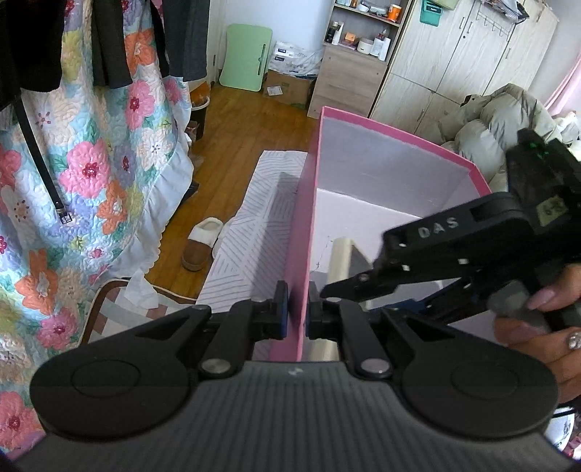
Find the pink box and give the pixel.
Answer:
[303, 232]

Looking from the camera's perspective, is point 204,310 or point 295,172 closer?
point 204,310

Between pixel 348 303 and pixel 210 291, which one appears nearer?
pixel 348 303

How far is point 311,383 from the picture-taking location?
5.4cm

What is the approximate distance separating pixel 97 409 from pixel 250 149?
165.5 centimetres

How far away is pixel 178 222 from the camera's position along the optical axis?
1156mm

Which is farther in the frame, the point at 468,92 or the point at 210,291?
the point at 468,92

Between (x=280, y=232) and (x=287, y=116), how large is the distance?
6.103ft

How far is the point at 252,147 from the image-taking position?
5.283 feet

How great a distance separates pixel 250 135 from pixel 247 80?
77.9 centimetres

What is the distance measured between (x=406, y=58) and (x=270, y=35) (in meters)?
1.064

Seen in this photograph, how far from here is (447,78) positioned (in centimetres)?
151.3

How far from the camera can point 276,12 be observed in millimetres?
1638

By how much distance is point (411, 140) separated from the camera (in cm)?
27.3

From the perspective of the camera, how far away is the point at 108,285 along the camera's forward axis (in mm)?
812

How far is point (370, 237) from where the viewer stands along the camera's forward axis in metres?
0.310

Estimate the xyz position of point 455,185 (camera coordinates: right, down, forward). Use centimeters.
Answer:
(20.8, -5.0, 30.1)

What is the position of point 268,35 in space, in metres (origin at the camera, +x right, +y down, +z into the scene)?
(-0.195, -1.506, 1.780)
